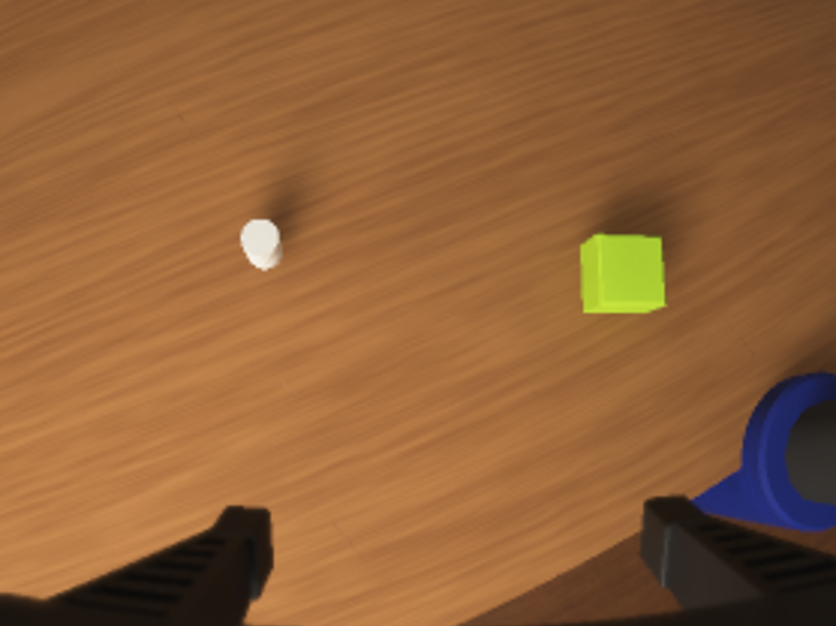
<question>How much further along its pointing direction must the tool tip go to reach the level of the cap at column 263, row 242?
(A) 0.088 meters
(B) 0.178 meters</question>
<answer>(B) 0.178 meters</answer>
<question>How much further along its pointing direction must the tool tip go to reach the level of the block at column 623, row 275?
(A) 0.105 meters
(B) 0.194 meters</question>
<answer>(B) 0.194 meters</answer>
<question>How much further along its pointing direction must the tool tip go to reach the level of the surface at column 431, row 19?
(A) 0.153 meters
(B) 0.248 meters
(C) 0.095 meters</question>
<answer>(B) 0.248 meters</answer>
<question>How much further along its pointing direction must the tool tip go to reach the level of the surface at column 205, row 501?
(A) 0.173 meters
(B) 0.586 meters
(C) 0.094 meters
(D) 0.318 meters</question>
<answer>(A) 0.173 meters</answer>
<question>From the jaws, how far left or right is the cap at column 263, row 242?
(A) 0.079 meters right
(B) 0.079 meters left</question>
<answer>(B) 0.079 meters left</answer>
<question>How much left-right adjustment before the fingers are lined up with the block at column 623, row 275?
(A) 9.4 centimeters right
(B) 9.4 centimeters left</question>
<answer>(A) 9.4 centimeters right</answer>
